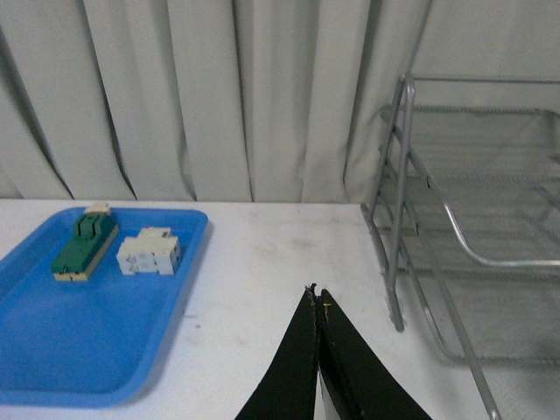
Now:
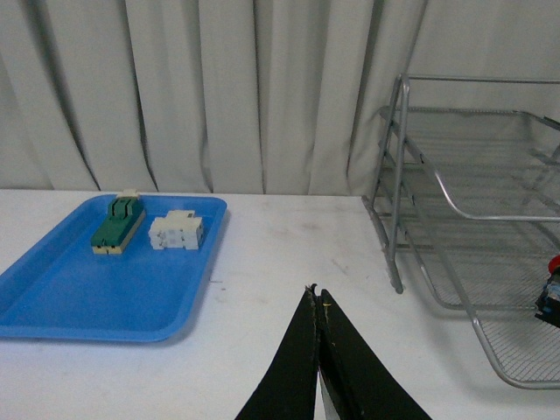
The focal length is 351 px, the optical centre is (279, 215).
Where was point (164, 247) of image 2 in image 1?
[136, 272]
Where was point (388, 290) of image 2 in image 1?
[387, 326]
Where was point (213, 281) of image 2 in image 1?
[187, 315]
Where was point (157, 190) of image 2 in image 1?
[135, 198]
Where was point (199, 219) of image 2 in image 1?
[174, 239]
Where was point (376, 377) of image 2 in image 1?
on the gripper
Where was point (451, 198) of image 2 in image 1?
[464, 237]
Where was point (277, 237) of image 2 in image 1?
[264, 257]
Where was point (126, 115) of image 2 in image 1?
[93, 119]
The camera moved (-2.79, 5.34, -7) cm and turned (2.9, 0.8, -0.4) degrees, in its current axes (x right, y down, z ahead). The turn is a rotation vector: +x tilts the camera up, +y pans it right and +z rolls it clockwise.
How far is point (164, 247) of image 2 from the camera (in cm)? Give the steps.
In image 1: (136, 272)
Lens distortion: small
Without the rotation = (136, 272) rotated by (-2.9, -0.8, 0.4) degrees = (128, 290)
Disparity in y = 290 - 247 = 43 px
Pixels from centre = 290 - 215 = 75 px
Depth = (focal length * move down - pixels from centre * move ahead) / disparity = (351 * 5.34 - 75 * (-7)) / 43 = (1874.34 - (-525)) / 43 = 2399.34 / 43 = 55.8 cm
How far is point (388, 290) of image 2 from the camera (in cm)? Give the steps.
In image 1: (387, 326)
Lens distortion: small
Without the rotation = (387, 326) rotated by (-2.9, -0.8, 0.4) degrees = (383, 346)
Disparity in y = 346 - 290 = 56 px
Pixels from centre = 346 - 215 = 131 px
Depth = (focal length * move down - pixels from centre * move ahead) / disparity = (351 * 5.34 - 131 * (-7)) / 56 = (1874.34 - (-917)) / 56 = 2791.34 / 56 = 49.8 cm
